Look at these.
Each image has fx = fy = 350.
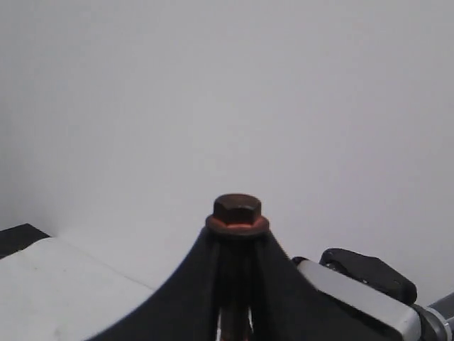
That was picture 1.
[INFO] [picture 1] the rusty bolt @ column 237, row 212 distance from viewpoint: 4.1 inches
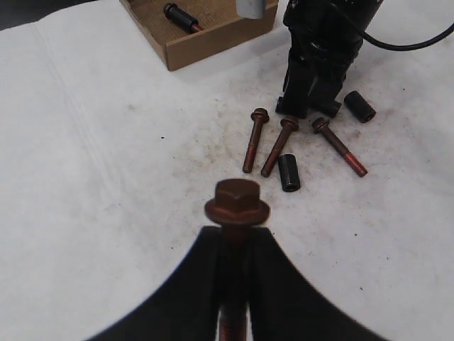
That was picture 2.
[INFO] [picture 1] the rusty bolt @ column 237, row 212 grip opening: 0.6 inches
